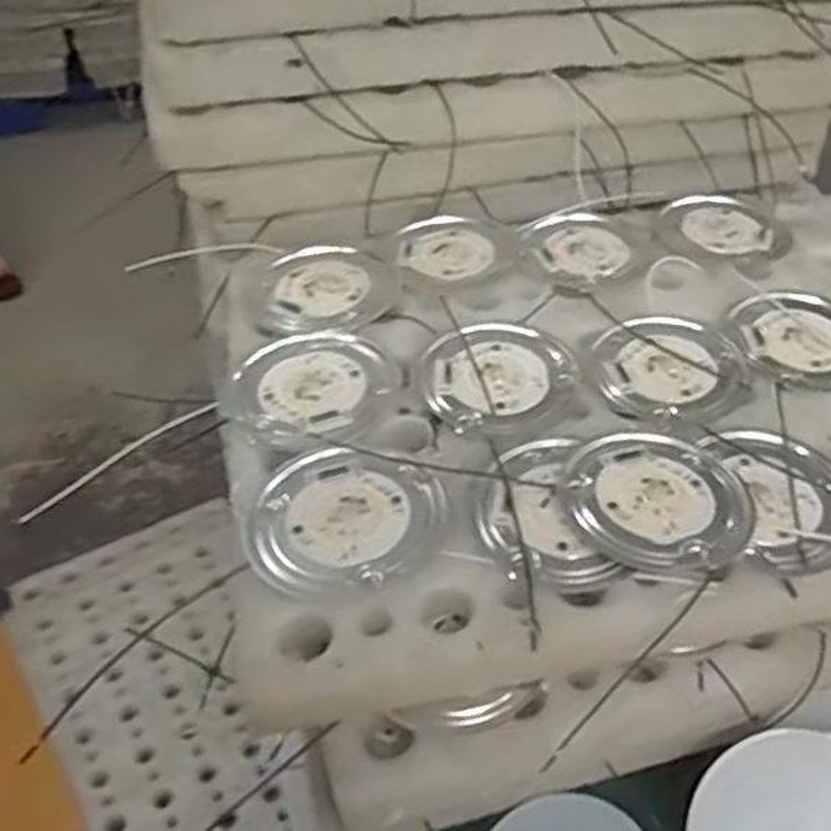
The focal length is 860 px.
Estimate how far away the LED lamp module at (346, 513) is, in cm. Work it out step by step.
Opposite edges: (243, 522), (448, 522)
Physical span ~ 10.9 cm
Span in pixels = 448 - 243 = 205 px
Distance from the camera = focal length * physical span / span in pixels = 860 * 10.9 / 205 = 45.7 cm
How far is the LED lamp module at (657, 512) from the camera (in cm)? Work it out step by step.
Opposite edges: (561, 502), (752, 502)
Physical span ~ 10.5 cm
Span in pixels = 752 - 561 = 191 px
Distance from the camera = focal length * physical span / span in pixels = 860 * 10.5 / 191 = 47.3 cm
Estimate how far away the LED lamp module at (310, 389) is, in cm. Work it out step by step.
Opposite edges: (221, 407), (399, 371)
Physical span ~ 11.2 cm
Span in pixels = sqrt((399 - 221)**2 + (407 - 371)**2) = 182 px
Distance from the camera = focal length * physical span / span in pixels = 860 * 11.2 / 182 = 52.9 cm
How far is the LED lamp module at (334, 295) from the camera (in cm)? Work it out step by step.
Opposite edges: (250, 296), (399, 282)
Physical span ~ 10.4 cm
Span in pixels = sqrt((399 - 250)**2 + (296 - 282)**2) = 150 px
Distance from the camera = focal length * physical span / span in pixels = 860 * 10.4 / 150 = 59.6 cm
